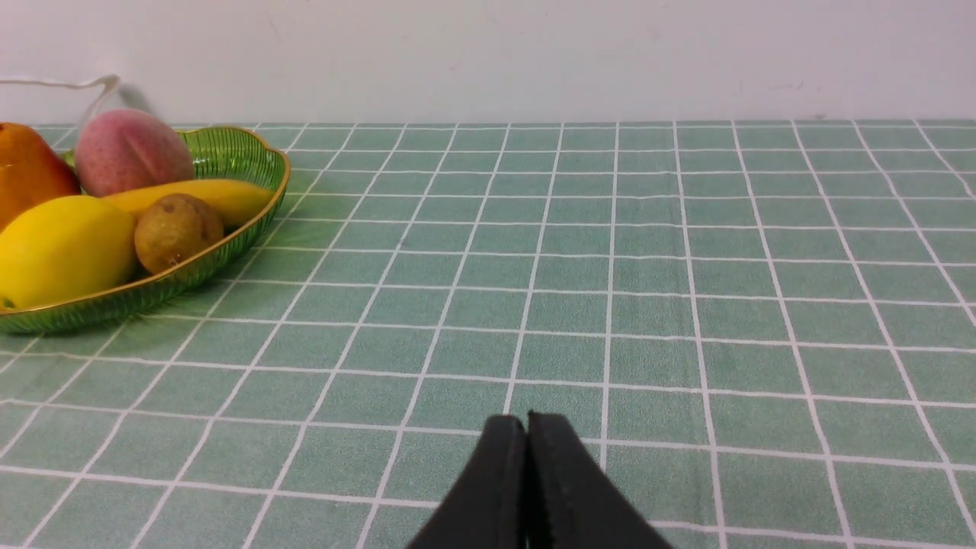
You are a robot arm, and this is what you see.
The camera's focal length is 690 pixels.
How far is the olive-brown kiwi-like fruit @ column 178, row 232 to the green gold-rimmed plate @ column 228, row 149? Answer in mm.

In the real scene, the olive-brown kiwi-like fruit @ column 178, row 232 and the green gold-rimmed plate @ column 228, row 149 are separated by 159 mm, point to point.

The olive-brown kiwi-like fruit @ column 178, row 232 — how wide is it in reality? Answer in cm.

The real-world width of the olive-brown kiwi-like fruit @ column 178, row 232 is close to 5.2 cm.

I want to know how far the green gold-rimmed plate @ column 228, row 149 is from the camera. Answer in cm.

The depth of the green gold-rimmed plate @ column 228, row 149 is 55.7 cm.

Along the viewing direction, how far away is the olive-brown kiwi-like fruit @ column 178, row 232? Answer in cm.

In camera coordinates, the olive-brown kiwi-like fruit @ column 178, row 232 has a depth of 42.0 cm.

